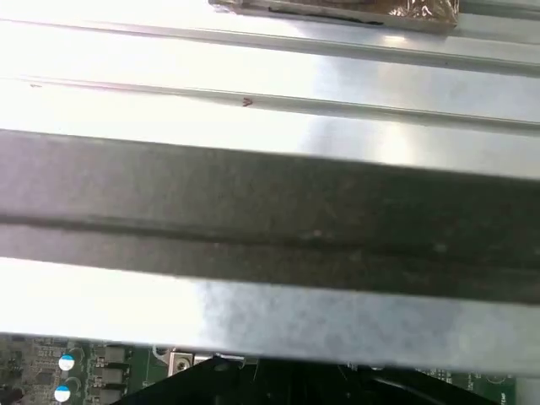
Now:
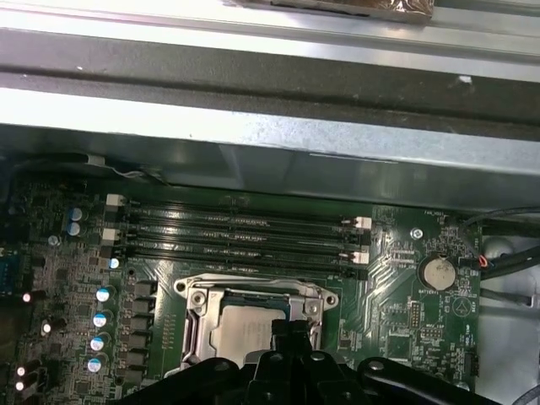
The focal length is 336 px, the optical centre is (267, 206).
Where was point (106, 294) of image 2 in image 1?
[71, 362]
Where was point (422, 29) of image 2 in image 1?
[445, 40]
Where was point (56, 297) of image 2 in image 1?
[11, 363]
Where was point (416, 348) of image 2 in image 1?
out of view
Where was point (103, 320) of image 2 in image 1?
[66, 393]
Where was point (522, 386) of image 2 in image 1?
out of view
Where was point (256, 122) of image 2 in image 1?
[231, 301]
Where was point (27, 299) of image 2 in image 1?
out of view
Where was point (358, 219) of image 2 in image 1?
hidden
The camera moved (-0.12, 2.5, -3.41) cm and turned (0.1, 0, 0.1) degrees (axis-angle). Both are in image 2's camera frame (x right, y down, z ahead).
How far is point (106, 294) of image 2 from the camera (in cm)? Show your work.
Match in image 1: (71, 362)
Lens distortion: small
Without the rotation = (71, 362) rotated by (-0.1, 0, -0.1) degrees = (71, 363)
Shift in y = 363 − 294 = 69 px
Pixels from centre = 363 − 206 = 157 px
Depth = (focal length × move down − pixels from centre × move ahead) ÷ shift = (336 × 2.5 − 157 × (-3.41)) ÷ 69 = (840 − (-535.37)) ÷ 69 = 1375.37 ÷ 69 = 19.9 cm
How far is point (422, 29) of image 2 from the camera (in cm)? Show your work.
Match in image 1: (445, 40)
Lens distortion: small
Without the rotation = (445, 40) rotated by (-0.1, 0, -0.1) degrees = (445, 40)
Shift in x = 445 − 422 = 23 px
Pixels from centre = 445 − 267 = 178 px
Depth = (focal length × move right − pixels from centre × move ahead) ÷ shift = (336 × (-0.12) − 178 × (-3.41)) ÷ 23 = (-40.32 − (-606.98)) ÷ 23 = 566.66 ÷ 23 = 24.6 cm
